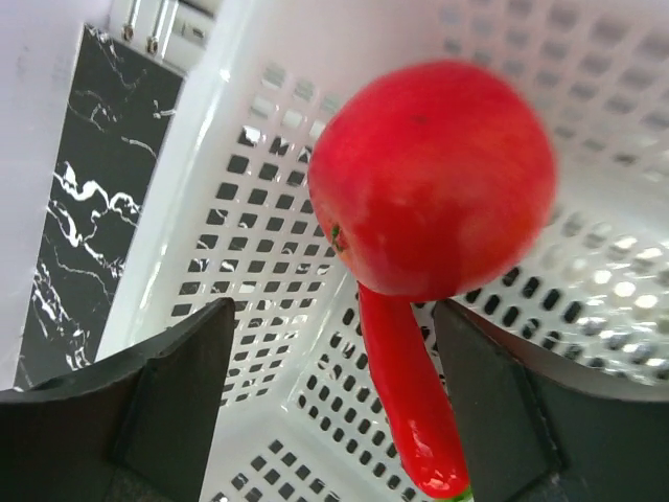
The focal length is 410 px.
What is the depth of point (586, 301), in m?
0.167
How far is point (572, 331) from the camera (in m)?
0.171
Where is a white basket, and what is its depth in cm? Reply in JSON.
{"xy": [604, 279], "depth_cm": 16.3}
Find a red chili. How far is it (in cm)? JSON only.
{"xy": [414, 400], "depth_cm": 15.9}
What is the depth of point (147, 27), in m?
0.284
